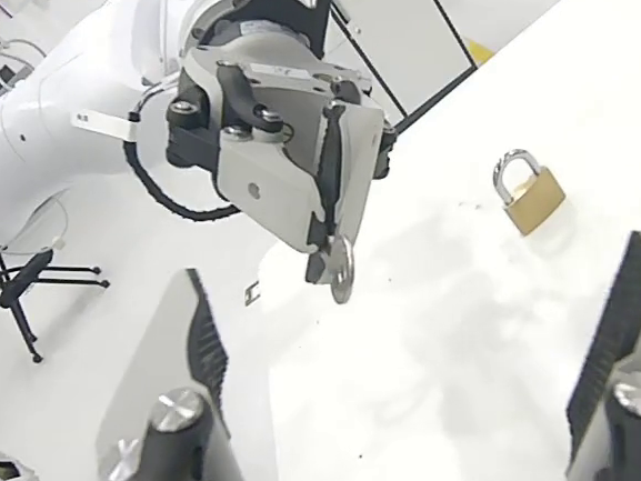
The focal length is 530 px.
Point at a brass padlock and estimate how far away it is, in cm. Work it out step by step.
Position in the image: (537, 199)
Edge pixels: (505, 203), (550, 171)
Size in the image = sqrt((550 - 505)^2 + (203 - 171)^2) = 55 px
Real size ≈ 3.9 cm
Depth = focal length * real size / size in the image = 530 * 3.9 / 55 = 37.6 cm
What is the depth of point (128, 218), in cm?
426.6
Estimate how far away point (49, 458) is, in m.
2.539
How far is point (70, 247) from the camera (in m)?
4.555
